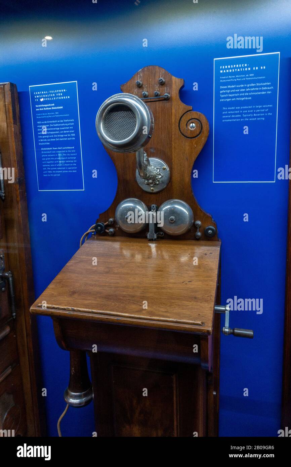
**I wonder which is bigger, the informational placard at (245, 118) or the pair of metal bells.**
The bigger one is the informational placard.

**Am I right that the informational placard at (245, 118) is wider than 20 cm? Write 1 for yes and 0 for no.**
0

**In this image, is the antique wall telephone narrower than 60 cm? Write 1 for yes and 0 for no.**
1

